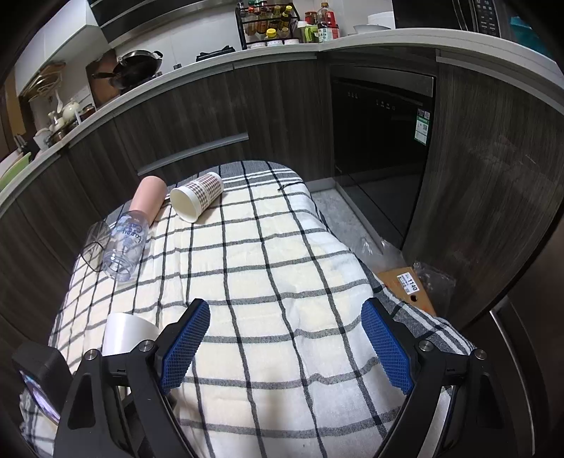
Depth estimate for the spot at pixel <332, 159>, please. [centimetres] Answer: The depth is 104.6 cm.
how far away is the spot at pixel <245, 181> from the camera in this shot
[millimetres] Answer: Depth: 441 mm.
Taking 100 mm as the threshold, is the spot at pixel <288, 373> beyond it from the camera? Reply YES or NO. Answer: YES
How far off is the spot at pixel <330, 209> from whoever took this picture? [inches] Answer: I'd say 42.2 in.
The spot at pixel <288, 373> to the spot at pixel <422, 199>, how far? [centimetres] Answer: Close to 51.6 cm.
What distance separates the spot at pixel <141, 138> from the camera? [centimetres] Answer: It's roughly 74.2 cm from the lens.
